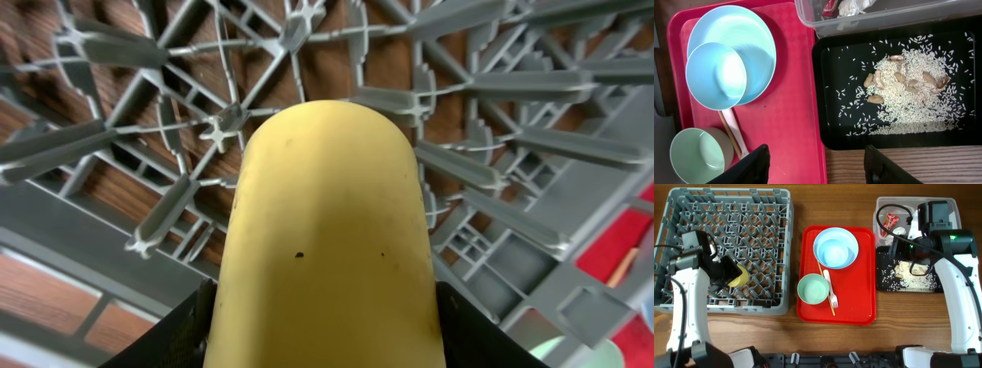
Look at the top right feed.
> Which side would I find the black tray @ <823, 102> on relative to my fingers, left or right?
Right, as far as I can tell.
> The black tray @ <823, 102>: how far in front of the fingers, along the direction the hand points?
Something like 20 cm.
